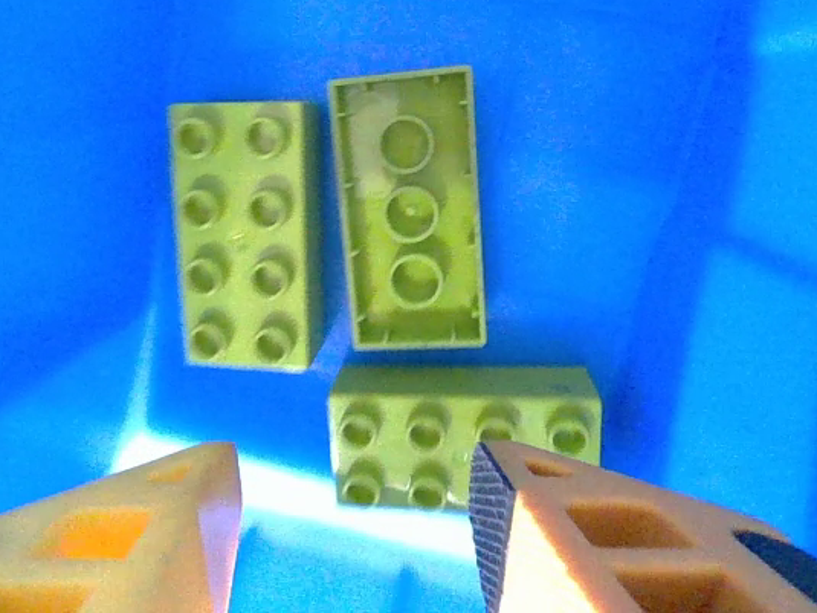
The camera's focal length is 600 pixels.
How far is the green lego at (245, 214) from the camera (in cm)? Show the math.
Physical size ≈ 6.3 cm
Edges: (243, 102), (250, 365)
Size in the image = √((250 − 243)² + (365 − 102)²) = 263 px
Depth = focal length × physical size ÷ size in the image = 600 × 6.3 ÷ 263 = 14.4 cm
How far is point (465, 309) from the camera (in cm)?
14.3
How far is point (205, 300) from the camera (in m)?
0.15
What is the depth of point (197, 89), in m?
0.15
